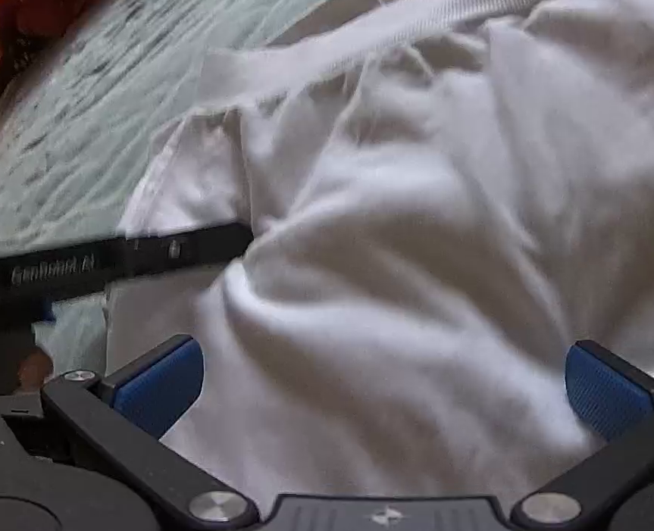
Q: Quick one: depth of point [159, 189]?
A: ~29.2 centimetres.
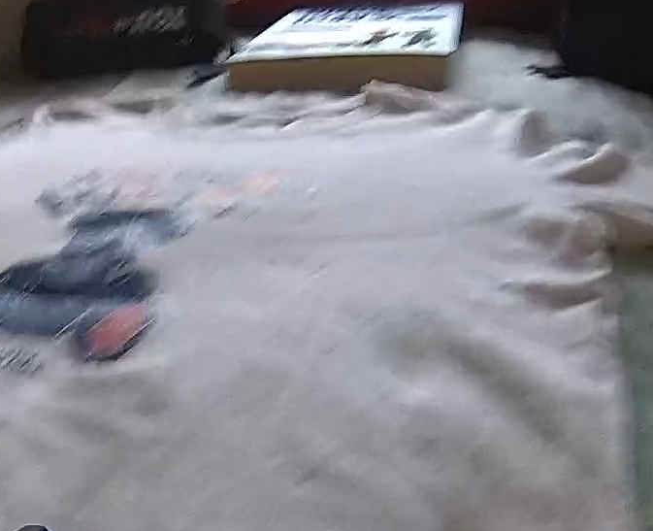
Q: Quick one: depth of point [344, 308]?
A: ~26.6 centimetres.
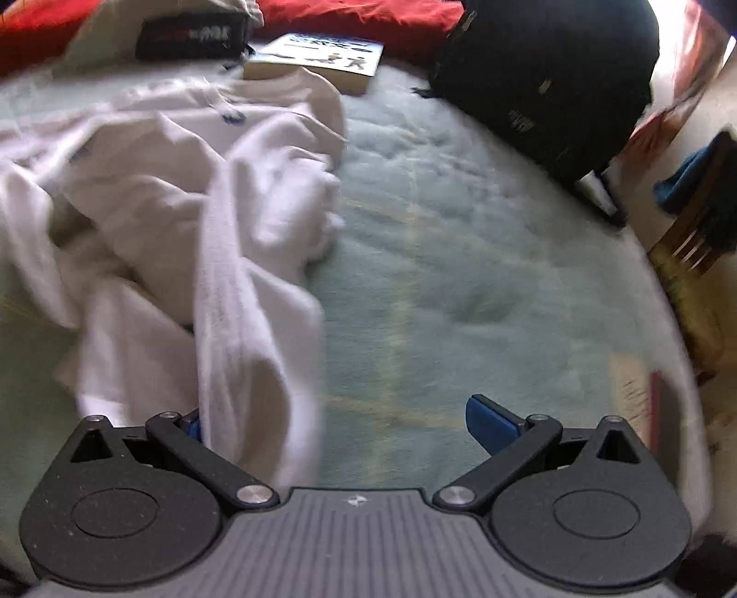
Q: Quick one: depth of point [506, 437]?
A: ~9.6 centimetres.
